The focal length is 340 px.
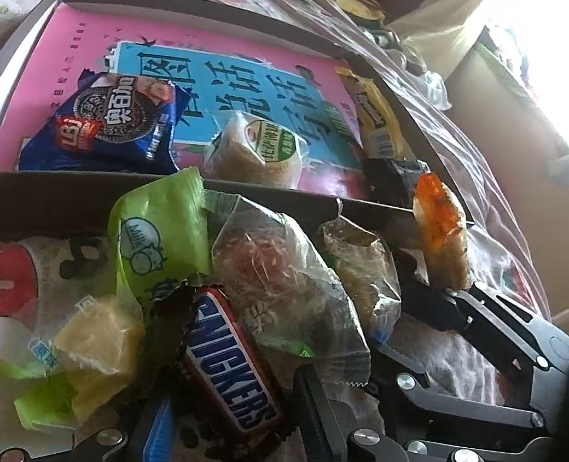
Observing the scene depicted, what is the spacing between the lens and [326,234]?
0.462 feet

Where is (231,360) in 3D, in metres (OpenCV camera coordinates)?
(-0.015, 0.038, 0.093)

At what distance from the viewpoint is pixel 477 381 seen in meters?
0.18

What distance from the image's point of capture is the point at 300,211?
14.2 cm

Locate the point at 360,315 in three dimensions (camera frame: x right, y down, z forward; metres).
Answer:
(0.027, 0.029, 0.116)

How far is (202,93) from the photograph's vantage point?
19.9 cm

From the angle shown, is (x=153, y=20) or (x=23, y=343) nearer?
(x=23, y=343)

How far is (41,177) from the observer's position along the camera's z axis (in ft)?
0.28

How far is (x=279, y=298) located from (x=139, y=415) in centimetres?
5.5

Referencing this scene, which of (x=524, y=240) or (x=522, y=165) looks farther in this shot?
(x=522, y=165)

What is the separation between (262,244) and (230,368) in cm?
4.0

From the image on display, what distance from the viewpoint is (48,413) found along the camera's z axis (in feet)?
0.23

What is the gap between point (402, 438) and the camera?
8.7 centimetres

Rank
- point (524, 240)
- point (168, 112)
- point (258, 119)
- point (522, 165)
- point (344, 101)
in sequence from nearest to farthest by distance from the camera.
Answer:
point (168, 112) < point (258, 119) < point (344, 101) < point (524, 240) < point (522, 165)

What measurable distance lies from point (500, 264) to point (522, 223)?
1.34 m

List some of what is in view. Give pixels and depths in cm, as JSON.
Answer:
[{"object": "Oreo pack", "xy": [110, 127], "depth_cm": 11.9}]

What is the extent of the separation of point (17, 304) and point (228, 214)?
0.08 metres

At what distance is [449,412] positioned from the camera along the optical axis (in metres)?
0.09
